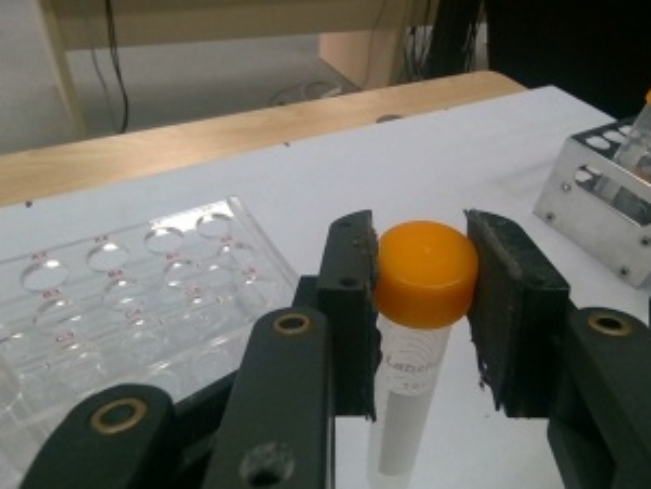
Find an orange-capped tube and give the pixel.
412,342
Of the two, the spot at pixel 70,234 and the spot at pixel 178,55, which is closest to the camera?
the spot at pixel 70,234
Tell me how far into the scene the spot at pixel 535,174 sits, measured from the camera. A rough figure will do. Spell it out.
forty-three centimetres
